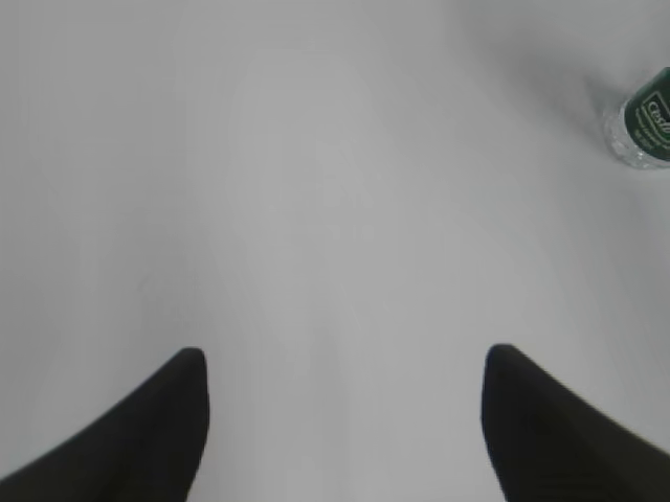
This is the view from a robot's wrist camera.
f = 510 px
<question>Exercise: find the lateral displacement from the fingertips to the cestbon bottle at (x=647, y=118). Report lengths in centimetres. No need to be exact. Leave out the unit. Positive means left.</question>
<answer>-21</answer>
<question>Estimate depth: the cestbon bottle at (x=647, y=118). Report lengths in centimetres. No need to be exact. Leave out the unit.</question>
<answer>35</answer>
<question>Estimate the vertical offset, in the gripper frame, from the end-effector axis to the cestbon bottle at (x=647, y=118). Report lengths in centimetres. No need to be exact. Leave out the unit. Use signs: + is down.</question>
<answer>-2</answer>
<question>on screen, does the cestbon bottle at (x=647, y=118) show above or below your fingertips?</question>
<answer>above</answer>
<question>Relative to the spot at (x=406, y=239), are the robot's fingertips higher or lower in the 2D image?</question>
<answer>lower</answer>
